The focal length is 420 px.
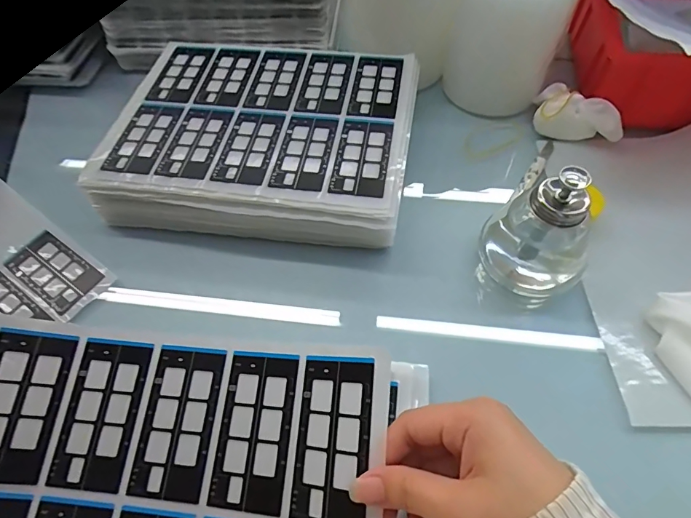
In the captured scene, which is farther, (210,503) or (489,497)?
(210,503)

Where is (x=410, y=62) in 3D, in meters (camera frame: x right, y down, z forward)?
(0.065, -0.197, 0.420)

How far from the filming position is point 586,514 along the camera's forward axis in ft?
0.560

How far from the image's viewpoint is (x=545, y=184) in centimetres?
29.4

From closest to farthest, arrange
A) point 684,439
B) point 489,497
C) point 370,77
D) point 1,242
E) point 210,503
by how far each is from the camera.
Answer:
point 489,497 < point 210,503 < point 684,439 < point 370,77 < point 1,242

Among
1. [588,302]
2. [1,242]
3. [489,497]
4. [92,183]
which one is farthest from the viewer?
[1,242]

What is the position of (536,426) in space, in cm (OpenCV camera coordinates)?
(14.1, 12.4, 31.0)

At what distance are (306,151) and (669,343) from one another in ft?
1.033

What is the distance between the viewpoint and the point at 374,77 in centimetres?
42.1

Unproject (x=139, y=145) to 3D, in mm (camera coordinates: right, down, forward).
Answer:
(-186, -102, 380)

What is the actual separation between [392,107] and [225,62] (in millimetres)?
187

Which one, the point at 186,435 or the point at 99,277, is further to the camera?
the point at 99,277

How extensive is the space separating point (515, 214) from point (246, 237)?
0.757 ft

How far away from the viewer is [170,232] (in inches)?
15.47

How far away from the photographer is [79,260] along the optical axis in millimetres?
381

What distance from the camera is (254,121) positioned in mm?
393

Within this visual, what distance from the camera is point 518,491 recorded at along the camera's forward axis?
179 mm

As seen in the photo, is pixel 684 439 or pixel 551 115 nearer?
pixel 684 439

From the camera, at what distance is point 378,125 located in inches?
15.11

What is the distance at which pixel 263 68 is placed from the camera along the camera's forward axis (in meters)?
0.425

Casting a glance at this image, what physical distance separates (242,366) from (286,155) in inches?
7.38

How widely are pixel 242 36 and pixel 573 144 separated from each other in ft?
1.258

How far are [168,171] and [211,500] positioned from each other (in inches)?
10.25
